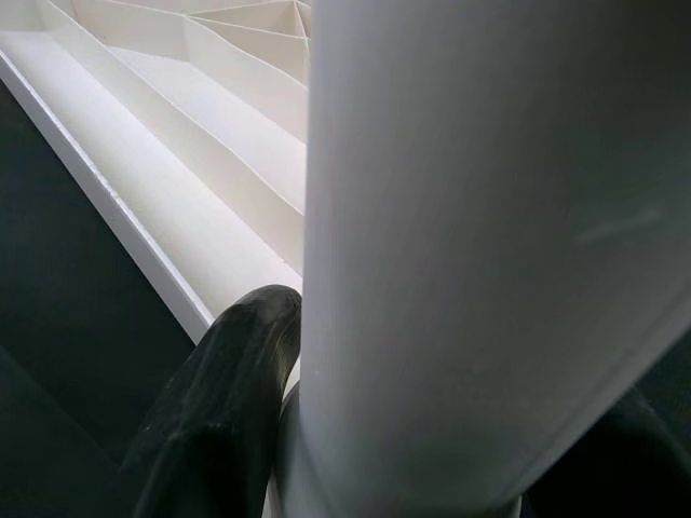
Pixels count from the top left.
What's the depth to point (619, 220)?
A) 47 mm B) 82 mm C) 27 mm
A)
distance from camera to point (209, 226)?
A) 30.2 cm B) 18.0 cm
B)
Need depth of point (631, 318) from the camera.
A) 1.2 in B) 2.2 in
B)
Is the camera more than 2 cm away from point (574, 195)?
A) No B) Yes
B)
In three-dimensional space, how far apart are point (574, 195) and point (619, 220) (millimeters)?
6 mm
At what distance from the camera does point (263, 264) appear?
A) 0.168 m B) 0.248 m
A)
